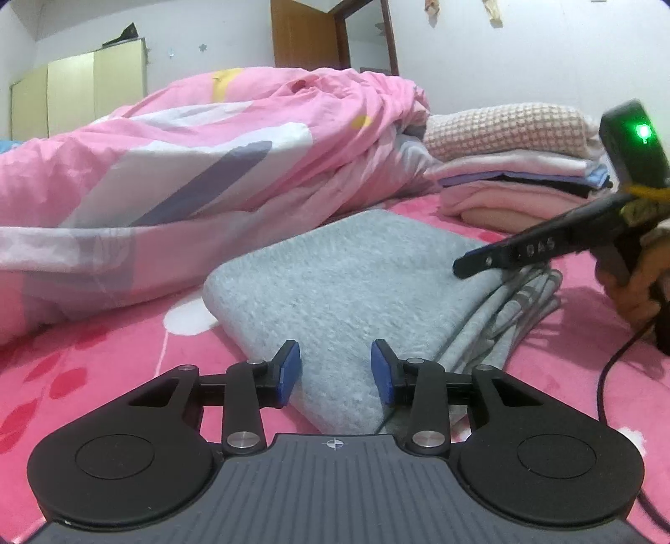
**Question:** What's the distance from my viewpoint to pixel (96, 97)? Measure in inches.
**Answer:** 54.2

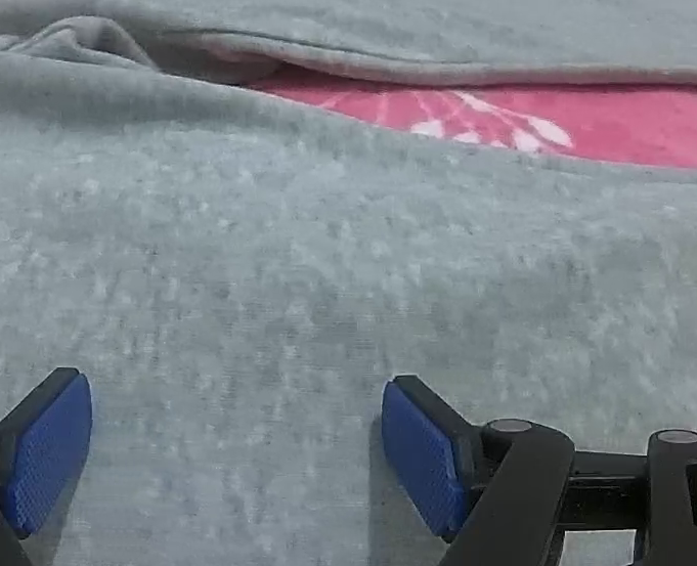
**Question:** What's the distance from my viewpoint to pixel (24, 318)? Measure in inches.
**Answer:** 6.8

